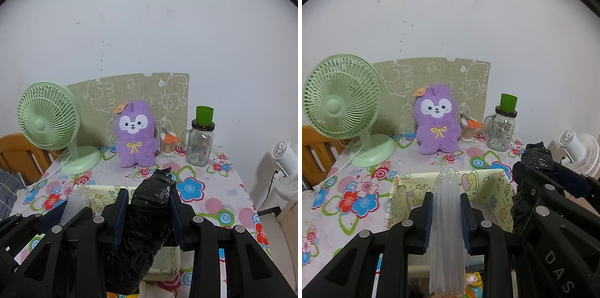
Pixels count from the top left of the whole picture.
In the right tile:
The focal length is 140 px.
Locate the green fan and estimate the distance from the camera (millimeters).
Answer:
(344, 103), 221 millimeters

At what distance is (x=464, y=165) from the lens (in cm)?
39.7

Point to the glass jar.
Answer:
(501, 128)

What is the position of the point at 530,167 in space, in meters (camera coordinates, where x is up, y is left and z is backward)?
(-0.014, -0.064, -0.100)

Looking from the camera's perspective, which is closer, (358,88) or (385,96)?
(358,88)

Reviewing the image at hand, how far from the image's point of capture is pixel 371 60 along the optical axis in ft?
1.16

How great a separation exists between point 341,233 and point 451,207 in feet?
0.92

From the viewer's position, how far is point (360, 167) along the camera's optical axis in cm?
36.4

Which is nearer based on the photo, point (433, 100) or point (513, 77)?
point (433, 100)

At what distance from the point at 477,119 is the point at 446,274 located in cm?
53.2

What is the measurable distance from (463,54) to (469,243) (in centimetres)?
49.9

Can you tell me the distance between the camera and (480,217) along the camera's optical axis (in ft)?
0.26

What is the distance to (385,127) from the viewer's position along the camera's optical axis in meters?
0.51

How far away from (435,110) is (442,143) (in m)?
0.10

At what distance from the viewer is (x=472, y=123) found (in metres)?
0.45

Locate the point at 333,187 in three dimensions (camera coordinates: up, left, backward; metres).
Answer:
(-0.101, 0.331, -0.285)

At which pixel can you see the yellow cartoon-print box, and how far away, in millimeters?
[491,183], 257 millimeters

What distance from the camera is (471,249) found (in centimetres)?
5.8

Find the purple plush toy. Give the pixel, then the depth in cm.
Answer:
(436, 119), 40.0 cm

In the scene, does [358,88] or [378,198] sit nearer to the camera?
[358,88]

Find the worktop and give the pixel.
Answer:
[419, 160]

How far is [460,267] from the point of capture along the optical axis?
0.07 meters
